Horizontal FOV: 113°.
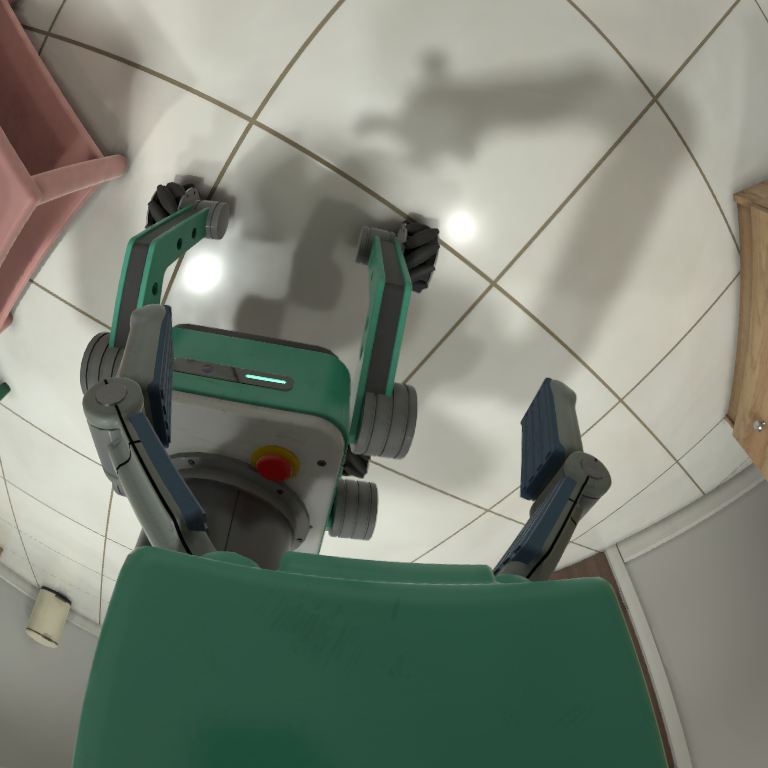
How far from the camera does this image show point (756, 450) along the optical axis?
0.768 m

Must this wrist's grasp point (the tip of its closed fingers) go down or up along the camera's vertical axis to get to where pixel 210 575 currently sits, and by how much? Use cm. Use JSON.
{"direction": "down", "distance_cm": 2.7}

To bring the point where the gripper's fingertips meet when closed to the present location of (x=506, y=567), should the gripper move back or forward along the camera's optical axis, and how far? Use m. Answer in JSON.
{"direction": "back", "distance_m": 0.053}

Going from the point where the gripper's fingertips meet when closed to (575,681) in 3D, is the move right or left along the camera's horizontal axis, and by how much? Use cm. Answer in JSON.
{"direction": "right", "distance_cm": 3.1}

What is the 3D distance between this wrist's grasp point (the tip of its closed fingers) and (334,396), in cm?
23.8

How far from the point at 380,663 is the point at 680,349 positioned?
1063 millimetres

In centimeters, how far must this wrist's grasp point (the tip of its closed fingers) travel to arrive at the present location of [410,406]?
29.8

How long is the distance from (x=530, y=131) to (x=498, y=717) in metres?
0.695

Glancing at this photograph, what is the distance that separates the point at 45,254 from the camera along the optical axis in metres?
0.509

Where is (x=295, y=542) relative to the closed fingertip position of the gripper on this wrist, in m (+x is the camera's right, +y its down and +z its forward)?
(-0.096, 0.190, 0.295)

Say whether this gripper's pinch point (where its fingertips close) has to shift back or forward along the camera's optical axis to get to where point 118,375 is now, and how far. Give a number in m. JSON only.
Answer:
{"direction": "back", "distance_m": 0.046}

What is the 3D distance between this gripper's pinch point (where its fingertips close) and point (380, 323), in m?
0.290

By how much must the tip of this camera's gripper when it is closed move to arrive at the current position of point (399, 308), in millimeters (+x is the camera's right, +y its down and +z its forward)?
(24, -76, 285)

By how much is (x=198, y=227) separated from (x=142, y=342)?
18.97 inches

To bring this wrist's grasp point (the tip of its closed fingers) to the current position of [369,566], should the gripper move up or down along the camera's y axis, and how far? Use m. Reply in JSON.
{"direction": "down", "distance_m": 0.030}

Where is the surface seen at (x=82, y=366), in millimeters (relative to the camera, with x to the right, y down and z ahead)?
(-339, -20, 346)

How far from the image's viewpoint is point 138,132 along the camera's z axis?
463mm

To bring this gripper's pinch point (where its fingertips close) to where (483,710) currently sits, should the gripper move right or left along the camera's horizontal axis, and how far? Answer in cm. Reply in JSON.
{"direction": "right", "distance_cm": 1.8}

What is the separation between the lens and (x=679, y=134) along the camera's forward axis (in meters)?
0.484

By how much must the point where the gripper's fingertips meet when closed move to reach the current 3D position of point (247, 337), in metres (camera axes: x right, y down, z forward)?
(-0.144, -0.047, 0.286)
